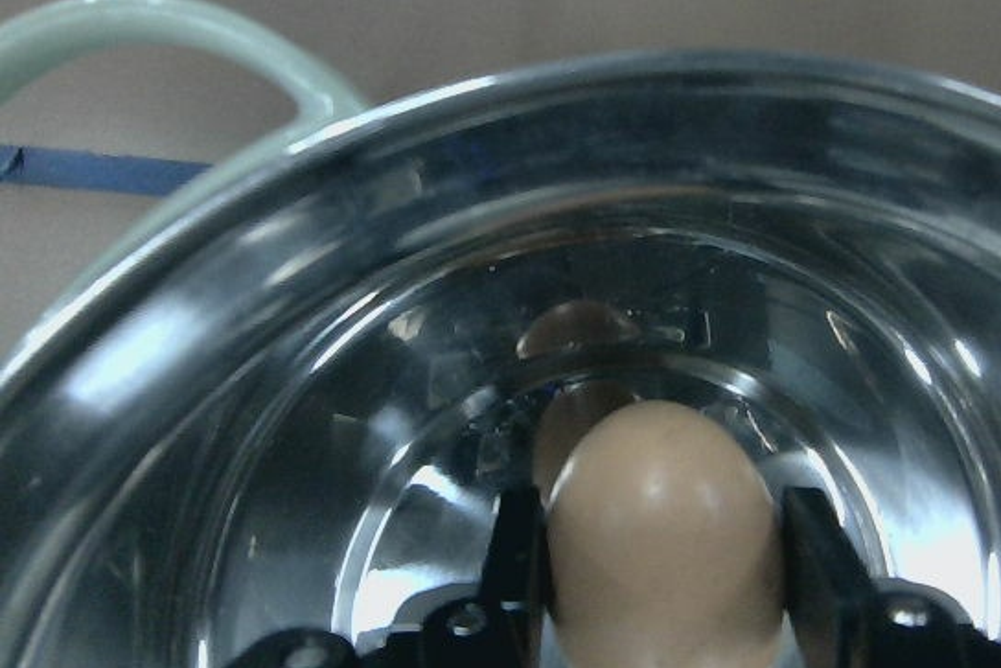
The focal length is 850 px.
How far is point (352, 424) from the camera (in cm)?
19.0
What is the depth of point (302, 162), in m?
0.105
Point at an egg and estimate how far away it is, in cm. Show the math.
Pixel: (665, 536)
Endpoints: (549, 538), (779, 538)
Size in the image = 779 - 549 = 230 px
Actual size ≈ 3.9 cm
Distance = focal length · actual size / size in the image = 850 · 3.9 / 230 = 14.4 cm
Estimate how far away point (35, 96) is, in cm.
22.1
